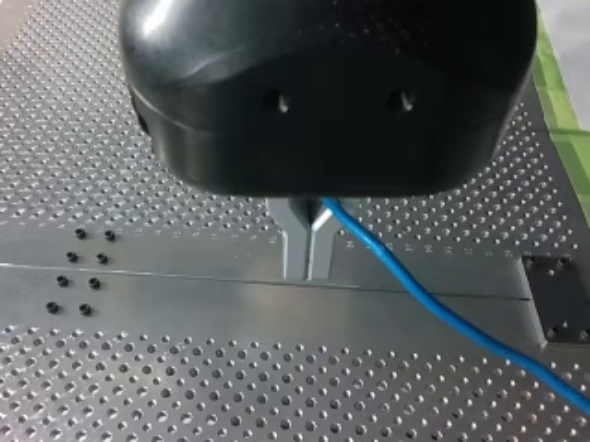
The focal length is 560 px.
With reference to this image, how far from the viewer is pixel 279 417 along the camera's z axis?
44.9cm

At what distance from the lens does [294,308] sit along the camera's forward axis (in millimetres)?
521

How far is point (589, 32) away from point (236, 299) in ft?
2.40

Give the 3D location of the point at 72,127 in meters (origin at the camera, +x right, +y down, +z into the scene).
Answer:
(-0.272, -0.114, 0.678)

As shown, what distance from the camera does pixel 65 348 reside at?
47.7 centimetres

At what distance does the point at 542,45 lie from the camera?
860mm

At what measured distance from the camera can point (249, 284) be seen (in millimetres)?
536

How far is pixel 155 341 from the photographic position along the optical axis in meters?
0.49

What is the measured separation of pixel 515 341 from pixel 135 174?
1.405 feet

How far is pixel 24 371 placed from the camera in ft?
1.51

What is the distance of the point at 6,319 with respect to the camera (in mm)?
493

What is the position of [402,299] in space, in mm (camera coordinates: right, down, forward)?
(102, 74, 535)

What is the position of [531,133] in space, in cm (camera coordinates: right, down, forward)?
(29.2, -10.8, 71.5)

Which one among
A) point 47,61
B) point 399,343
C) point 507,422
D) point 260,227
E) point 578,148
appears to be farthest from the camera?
point 47,61

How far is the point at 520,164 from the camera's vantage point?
0.67m

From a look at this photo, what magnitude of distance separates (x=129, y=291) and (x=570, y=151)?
0.54 metres

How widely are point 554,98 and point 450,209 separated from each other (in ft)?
0.90

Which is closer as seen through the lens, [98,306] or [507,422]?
[507,422]

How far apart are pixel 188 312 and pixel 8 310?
0.541ft

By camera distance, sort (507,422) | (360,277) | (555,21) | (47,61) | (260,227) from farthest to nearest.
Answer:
(555,21) → (47,61) → (260,227) → (360,277) → (507,422)

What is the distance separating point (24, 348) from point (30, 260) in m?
0.10

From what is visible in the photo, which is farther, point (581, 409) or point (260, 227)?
point (260, 227)
